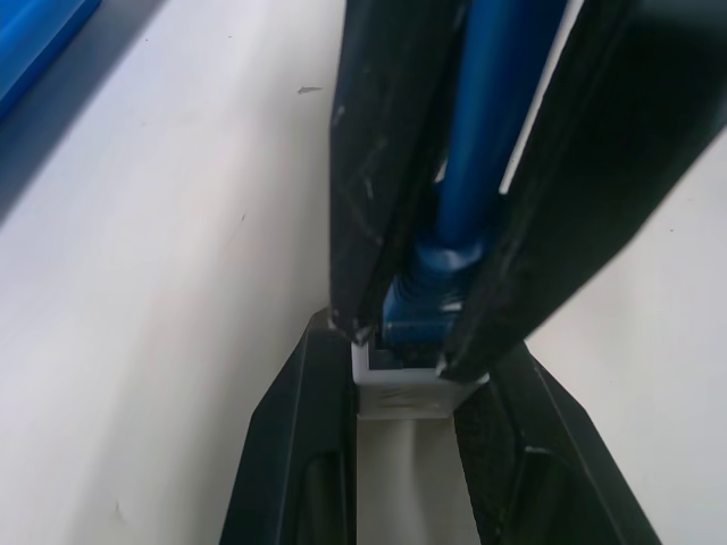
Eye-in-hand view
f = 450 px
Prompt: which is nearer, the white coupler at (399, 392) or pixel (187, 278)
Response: The white coupler at (399, 392).

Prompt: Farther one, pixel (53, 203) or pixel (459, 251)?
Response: Pixel (53, 203).

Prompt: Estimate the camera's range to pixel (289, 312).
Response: 10.8 centimeters.

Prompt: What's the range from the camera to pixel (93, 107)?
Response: 13.6 centimeters.

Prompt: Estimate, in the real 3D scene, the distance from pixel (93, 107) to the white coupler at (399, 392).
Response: 13.1 centimeters.

